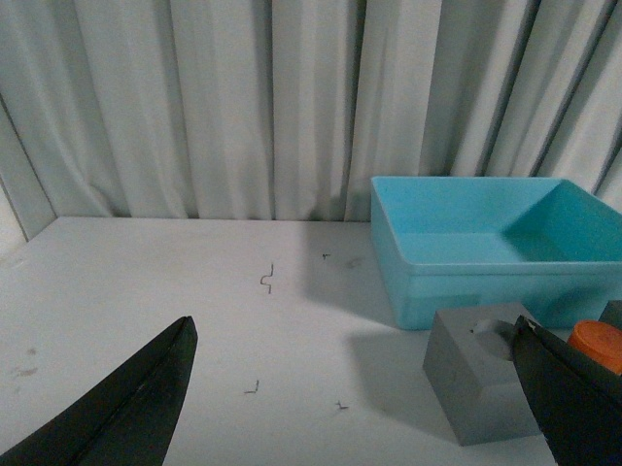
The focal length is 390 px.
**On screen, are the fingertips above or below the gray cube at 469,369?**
above

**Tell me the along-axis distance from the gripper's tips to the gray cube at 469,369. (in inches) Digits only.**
5.5

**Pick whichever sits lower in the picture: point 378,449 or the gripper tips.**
point 378,449

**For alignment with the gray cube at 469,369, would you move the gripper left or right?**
right

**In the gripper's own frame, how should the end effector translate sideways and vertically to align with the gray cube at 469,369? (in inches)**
right by 4.7, down by 7.0

